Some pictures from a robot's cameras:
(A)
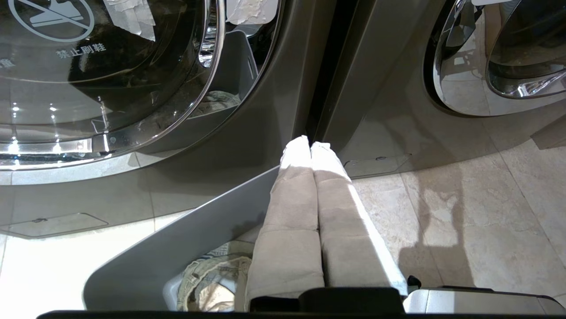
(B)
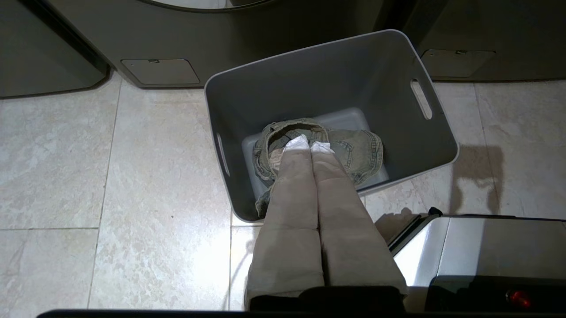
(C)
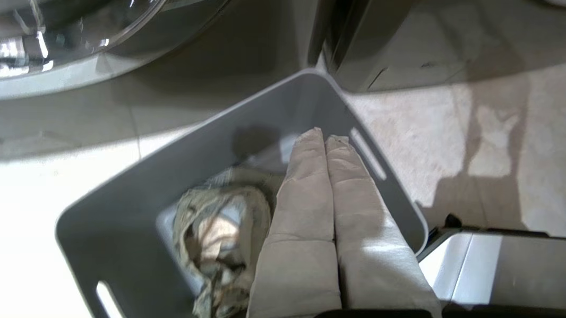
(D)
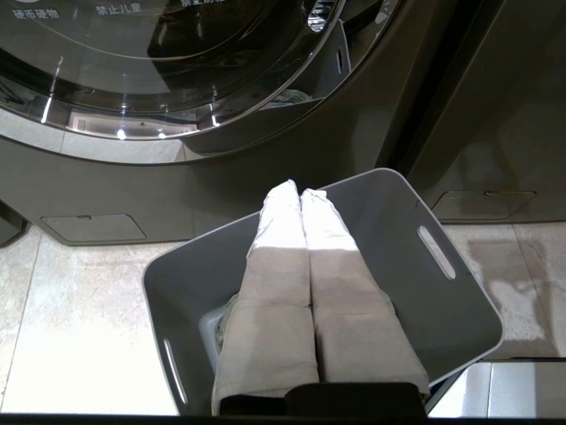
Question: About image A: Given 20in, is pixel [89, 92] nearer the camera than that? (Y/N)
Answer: Y

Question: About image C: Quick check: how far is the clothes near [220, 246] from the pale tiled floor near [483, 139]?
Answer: I'd say 23.1in.

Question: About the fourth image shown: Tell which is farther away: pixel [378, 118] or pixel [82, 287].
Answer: Pixel [82, 287] is farther.

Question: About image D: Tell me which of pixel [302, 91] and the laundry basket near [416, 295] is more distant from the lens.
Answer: My answer is the laundry basket near [416, 295].

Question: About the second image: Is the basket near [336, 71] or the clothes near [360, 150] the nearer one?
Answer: That's the basket.

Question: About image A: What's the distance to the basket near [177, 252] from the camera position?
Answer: I'd estimate 20.8in.

